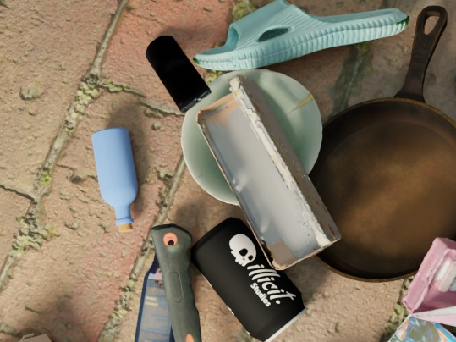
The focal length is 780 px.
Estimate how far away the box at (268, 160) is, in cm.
89.6
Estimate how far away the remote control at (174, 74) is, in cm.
98.0
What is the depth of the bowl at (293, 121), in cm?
97.3
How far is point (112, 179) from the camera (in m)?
0.967
